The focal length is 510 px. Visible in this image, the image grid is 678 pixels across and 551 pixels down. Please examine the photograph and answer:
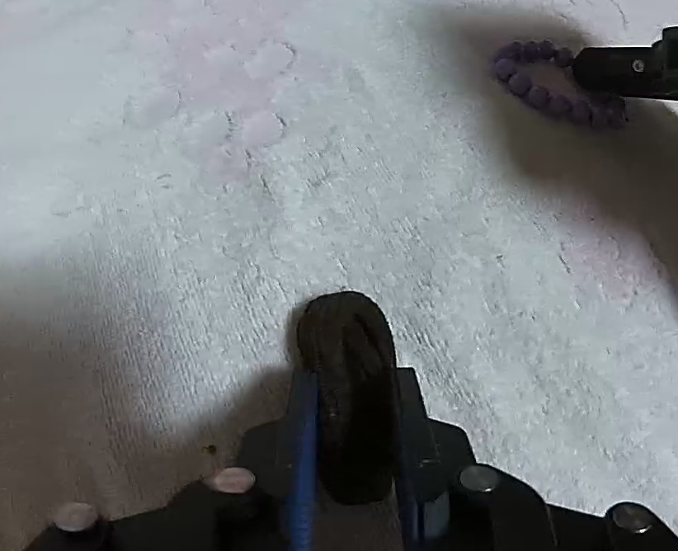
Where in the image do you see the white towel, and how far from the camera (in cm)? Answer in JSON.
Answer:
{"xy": [96, 182], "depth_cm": 16.0}

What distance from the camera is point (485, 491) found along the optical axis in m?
0.076

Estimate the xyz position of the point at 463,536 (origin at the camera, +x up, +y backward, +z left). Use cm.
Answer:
(-4.2, -7.3, -2.0)

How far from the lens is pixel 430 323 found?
0.465 feet

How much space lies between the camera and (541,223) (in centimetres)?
16.1

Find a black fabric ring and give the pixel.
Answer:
[348,390]

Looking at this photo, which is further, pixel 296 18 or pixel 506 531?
pixel 296 18

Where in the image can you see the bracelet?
[548, 100]

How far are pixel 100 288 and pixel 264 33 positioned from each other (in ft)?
0.434

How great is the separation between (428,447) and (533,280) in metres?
0.081

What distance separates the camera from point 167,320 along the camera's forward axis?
138mm

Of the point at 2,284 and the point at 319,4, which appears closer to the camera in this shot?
the point at 2,284

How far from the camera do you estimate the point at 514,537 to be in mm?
65

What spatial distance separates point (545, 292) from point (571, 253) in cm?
2.0

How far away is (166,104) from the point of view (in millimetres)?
179

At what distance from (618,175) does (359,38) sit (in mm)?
124

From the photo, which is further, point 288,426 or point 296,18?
point 296,18

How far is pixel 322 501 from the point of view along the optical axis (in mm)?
117

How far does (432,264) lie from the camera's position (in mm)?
151

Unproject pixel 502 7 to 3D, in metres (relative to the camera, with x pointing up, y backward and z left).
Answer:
(0.142, -0.232, -0.087)
